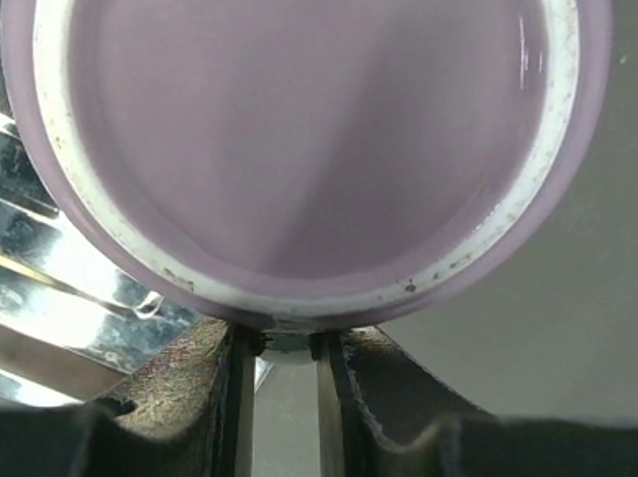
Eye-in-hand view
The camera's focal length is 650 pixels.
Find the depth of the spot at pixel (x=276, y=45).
84 mm
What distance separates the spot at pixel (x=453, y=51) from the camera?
83 mm
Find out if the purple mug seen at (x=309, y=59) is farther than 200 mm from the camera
nope
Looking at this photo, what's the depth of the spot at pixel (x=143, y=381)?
85 mm
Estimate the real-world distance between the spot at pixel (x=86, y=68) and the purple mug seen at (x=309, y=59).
30 mm
